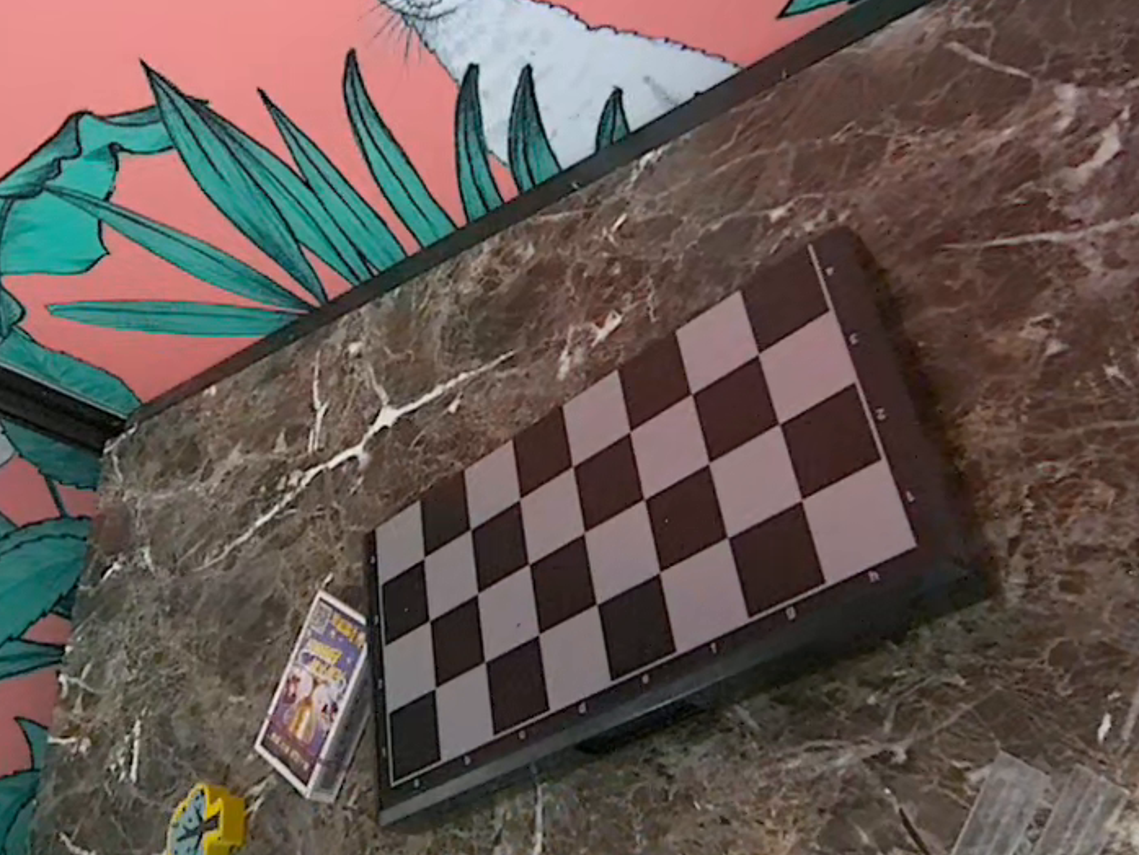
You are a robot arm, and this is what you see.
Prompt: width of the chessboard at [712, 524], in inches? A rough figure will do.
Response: 6 in

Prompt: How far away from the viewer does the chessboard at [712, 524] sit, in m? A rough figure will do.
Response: 0.42 m

